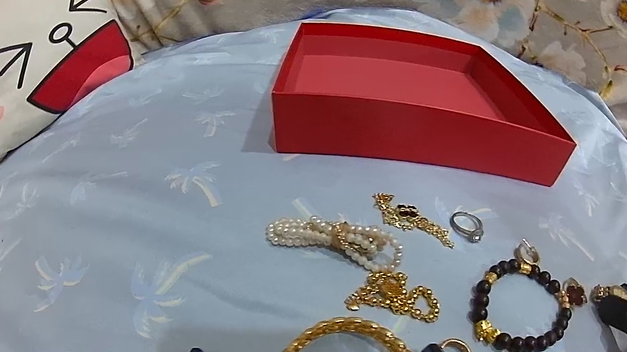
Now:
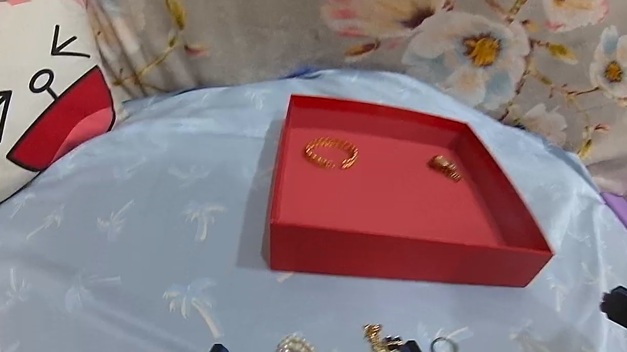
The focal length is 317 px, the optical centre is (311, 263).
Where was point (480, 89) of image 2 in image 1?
[493, 24]
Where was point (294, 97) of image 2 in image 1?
[304, 24]
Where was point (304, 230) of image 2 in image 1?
[306, 99]
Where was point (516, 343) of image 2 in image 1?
[547, 232]
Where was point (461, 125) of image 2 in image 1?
[475, 47]
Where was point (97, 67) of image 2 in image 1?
[114, 21]
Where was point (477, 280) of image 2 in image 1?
[498, 168]
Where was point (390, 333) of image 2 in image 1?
[403, 202]
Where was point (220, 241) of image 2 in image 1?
[228, 135]
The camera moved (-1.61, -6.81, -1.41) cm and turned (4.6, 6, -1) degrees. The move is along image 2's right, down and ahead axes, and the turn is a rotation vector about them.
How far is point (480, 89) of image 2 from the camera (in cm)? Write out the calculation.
Same point in image 1: (493, 24)
Lens distortion: too large to triangulate
Depth ≈ 43.0 cm
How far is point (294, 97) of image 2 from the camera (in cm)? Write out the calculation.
Same point in image 1: (304, 24)
Lens distortion: too large to triangulate
Depth ≈ 35.1 cm
